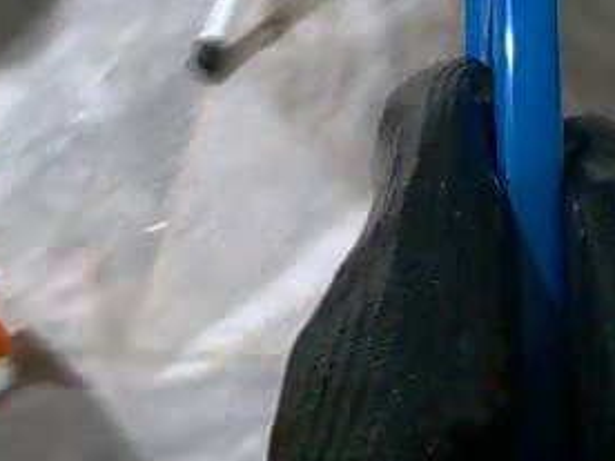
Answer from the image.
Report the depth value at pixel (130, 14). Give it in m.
That's 0.918 m.
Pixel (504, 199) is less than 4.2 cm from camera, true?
nope
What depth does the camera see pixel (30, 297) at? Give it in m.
0.815 m.
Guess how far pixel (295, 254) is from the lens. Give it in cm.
The depth is 80.2 cm.
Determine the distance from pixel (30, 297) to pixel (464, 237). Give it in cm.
They're about 78.9 cm apart.
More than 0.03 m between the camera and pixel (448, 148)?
yep
